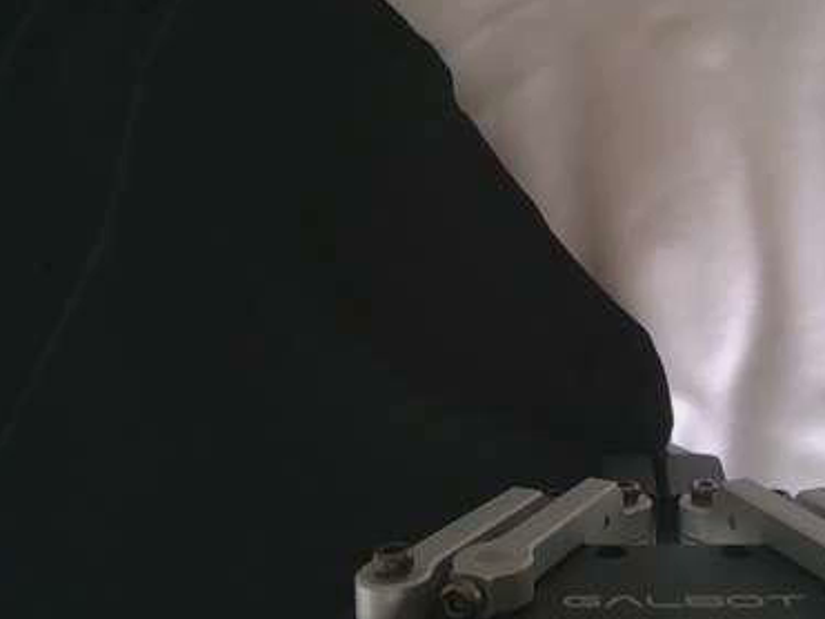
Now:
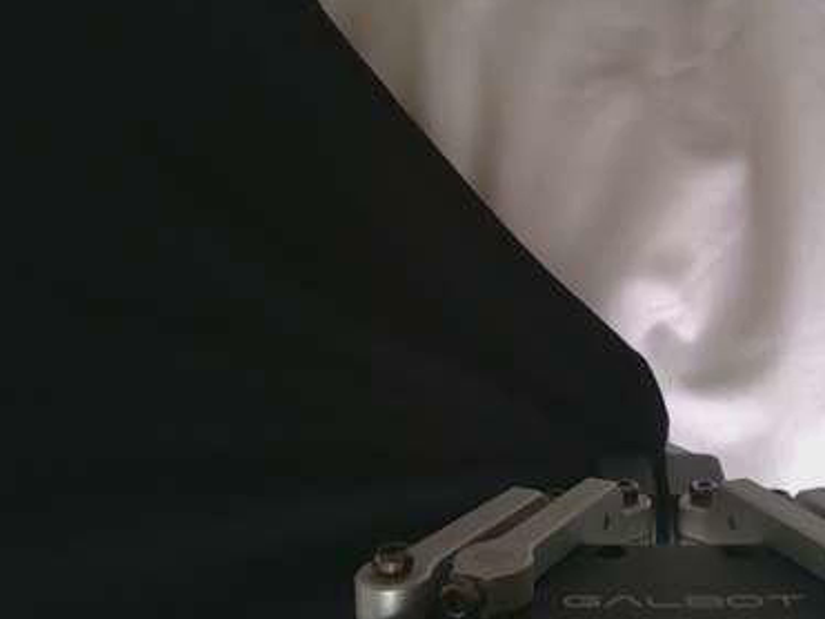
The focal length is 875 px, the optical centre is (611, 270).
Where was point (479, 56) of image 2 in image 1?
[729, 106]
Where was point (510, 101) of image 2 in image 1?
[776, 148]
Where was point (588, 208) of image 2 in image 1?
out of view
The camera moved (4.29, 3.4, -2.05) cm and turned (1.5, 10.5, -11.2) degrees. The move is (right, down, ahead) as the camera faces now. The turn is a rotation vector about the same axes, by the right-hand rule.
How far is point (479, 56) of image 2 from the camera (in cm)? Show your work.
Match in image 1: (729, 106)
Lens distortion: small
Corrected for the turn = (729, 106) rotated by (-1.5, -10.5, 11.2) degrees = (596, 141)
Shift in x = 596 − 479 = 117 px
Pixels from centre = 596 − 611 = -15 px
Depth = (focal length × move right − pixels from centre × move ahead) / shift = (875 × 4.29 − (-15) × (-2.05)) / 117 = (3753.75 − 30.75) / 117 = 3723 / 117 = 31.8 cm
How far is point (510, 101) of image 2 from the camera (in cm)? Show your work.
Match in image 1: (776, 148)
Lens distortion: small
Corrected for the turn = (776, 148) rotated by (-1.5, -10.5, 11.2) degrees = (632, 191)
Shift in x = 632 − 510 = 122 px
Pixels from centre = 632 − 611 = 21 px
Depth = (focal length × move right − pixels from centre × move ahead) / shift = (875 × 4.29 − 21 × (-2.05)) / 122 = (3753.75 − (-43.05)) / 122 = 3796.8 / 122 = 31.1 cm
